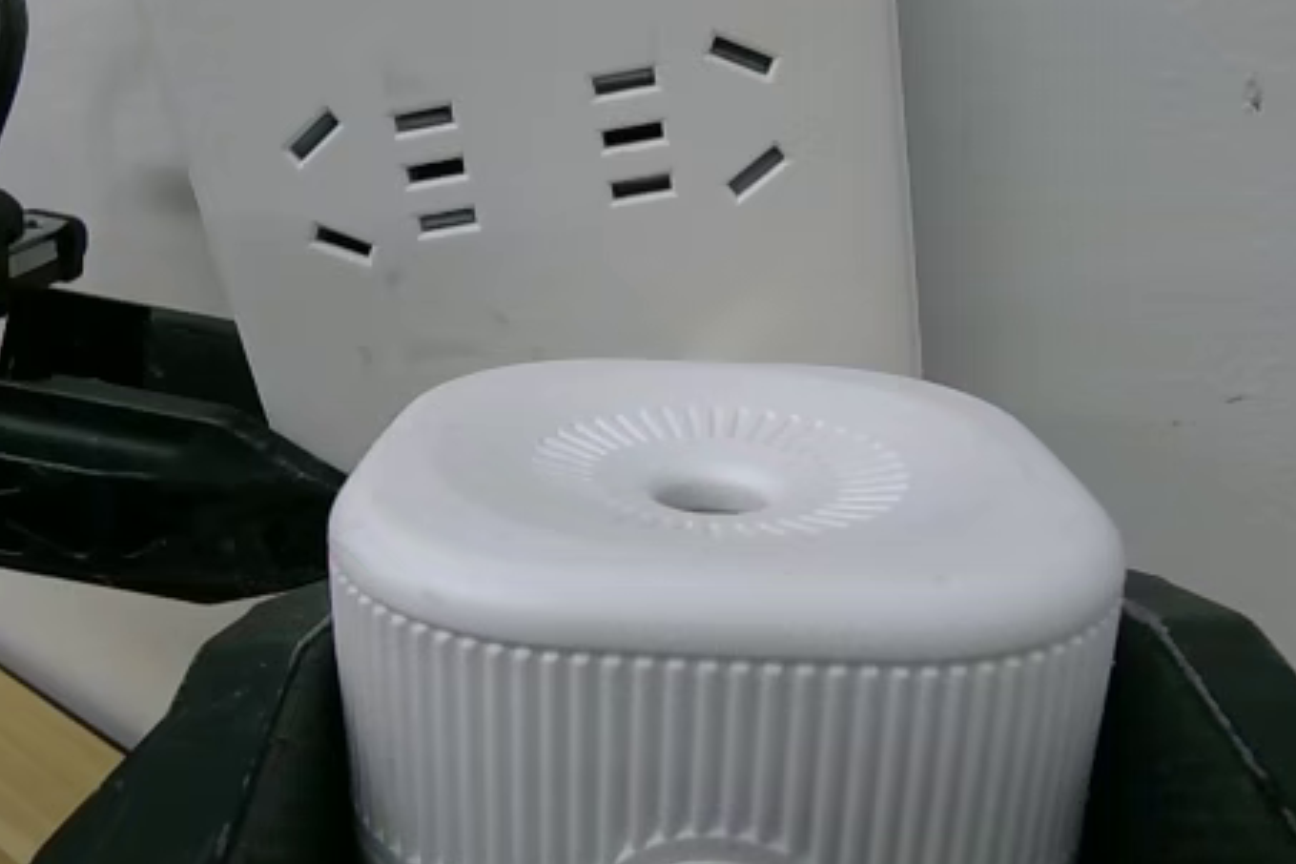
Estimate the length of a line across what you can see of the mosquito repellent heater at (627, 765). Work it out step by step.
True span ≈ 5.0 cm
Opposite edges: (350, 765), (1091, 765)
Apparent span = 1091 - 350 = 741 px
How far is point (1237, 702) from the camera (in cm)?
6.9
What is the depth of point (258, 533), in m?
0.136
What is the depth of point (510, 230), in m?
0.127
